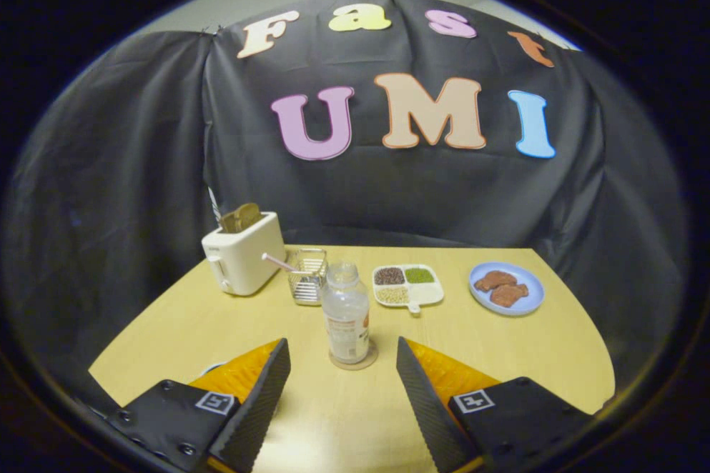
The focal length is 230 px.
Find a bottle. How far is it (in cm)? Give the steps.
Location: (346, 316)
Opposite edges: (323, 313), (368, 313)
Span in the image = 368 - 323 = 45 px
Real span ≈ 5.6 cm
Distance from the camera = focal length * real span / span in the image = 230 * 5.6 / 45 = 28.6 cm
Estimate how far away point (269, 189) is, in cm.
85.3
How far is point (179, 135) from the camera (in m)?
0.629
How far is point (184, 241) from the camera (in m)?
0.787
